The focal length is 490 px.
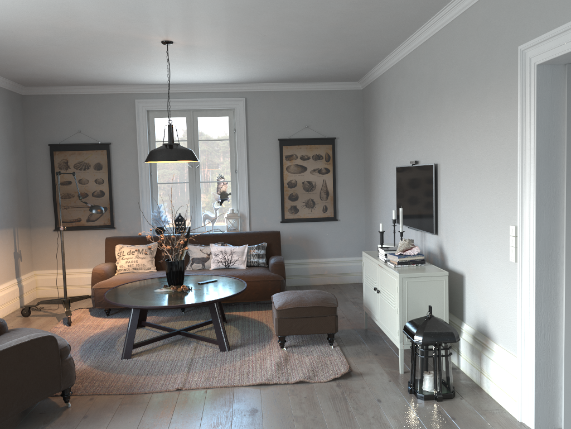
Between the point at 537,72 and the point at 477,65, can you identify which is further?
the point at 477,65

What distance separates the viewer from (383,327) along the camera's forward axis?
413cm

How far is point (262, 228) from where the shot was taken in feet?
22.1

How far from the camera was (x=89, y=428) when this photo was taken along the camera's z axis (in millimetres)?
3019

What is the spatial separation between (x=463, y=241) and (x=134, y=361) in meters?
2.81

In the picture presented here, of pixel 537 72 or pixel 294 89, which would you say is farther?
pixel 294 89

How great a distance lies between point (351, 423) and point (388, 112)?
3575mm

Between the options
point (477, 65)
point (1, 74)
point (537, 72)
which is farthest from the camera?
point (1, 74)

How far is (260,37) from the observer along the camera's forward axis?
4.39m

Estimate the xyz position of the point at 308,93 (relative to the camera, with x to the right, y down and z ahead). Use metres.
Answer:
(0.31, -1.60, 6.68)

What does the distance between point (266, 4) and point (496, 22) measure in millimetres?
1565

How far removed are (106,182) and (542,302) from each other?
5391mm

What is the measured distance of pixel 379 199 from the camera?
6062 mm

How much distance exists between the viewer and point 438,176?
13.7ft

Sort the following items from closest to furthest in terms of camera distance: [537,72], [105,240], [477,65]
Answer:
[537,72], [477,65], [105,240]

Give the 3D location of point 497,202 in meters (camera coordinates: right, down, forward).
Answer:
(1.37, -0.06, 3.21)

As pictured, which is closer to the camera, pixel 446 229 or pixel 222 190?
pixel 446 229

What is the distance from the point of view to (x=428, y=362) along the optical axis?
10.7 ft

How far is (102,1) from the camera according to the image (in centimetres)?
341

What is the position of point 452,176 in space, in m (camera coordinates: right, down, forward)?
(1.31, -0.27, 3.89)

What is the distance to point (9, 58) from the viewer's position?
16.0ft

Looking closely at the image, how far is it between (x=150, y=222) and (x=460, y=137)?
170 inches

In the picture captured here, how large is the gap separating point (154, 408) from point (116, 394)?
39cm
